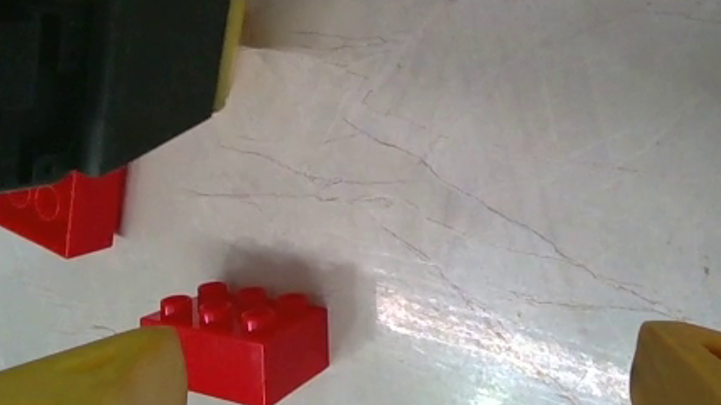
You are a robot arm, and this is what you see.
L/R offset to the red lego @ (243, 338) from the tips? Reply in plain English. The side offset from the fingertips to the red lego @ (243, 338) works out to 44 millimeters left.
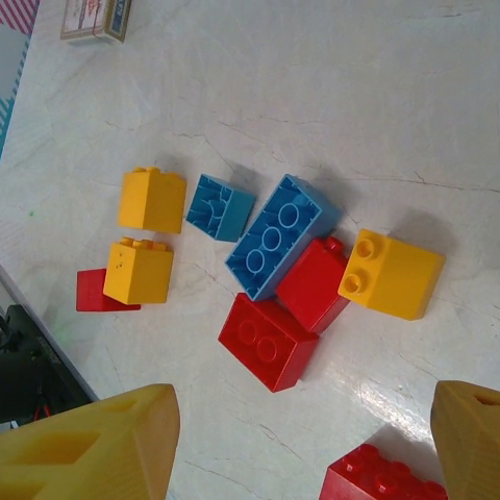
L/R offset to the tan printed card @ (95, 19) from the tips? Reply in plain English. The side offset from the fingertips to the tan printed card @ (95, 19) works out to 182 millimeters left.
